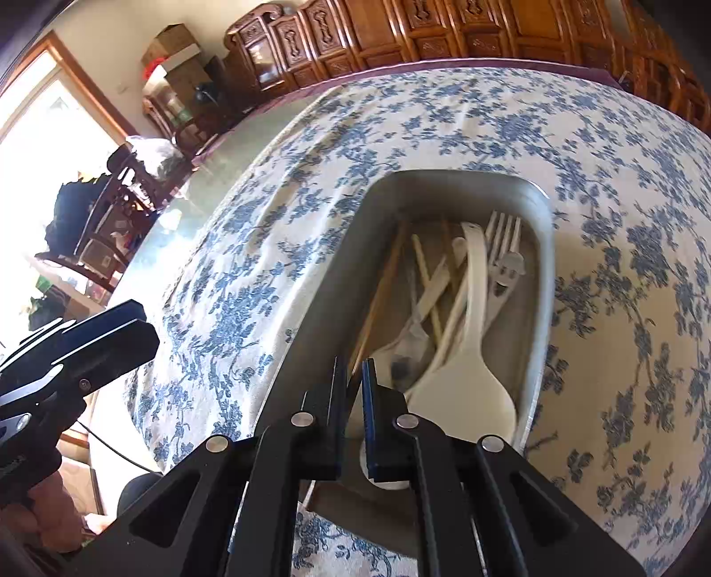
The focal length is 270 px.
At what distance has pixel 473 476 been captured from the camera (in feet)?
0.20

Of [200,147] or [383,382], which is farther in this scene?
[200,147]

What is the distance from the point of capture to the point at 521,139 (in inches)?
8.84

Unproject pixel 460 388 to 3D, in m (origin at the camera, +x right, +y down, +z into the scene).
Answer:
(0.054, 0.045, 0.127)

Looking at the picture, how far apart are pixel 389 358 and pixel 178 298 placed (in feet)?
1.03

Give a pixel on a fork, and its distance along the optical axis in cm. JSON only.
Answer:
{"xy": [502, 239], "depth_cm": 16.6}

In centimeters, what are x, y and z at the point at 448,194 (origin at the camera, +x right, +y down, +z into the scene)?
(6.7, -7.5, 17.8)

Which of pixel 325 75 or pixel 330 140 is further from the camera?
pixel 325 75

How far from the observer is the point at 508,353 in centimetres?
14.4

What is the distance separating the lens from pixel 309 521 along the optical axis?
136 millimetres

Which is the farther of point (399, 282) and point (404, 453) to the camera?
point (399, 282)

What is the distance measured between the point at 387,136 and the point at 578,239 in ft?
0.87

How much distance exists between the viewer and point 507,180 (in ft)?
0.47

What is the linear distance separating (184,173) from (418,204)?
174.3 cm

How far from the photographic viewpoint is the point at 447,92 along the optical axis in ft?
1.09

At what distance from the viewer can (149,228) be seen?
0.90 meters

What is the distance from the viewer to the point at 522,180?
0.13 metres

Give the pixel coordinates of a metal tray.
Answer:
(540,283)

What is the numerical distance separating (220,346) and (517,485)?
258 millimetres
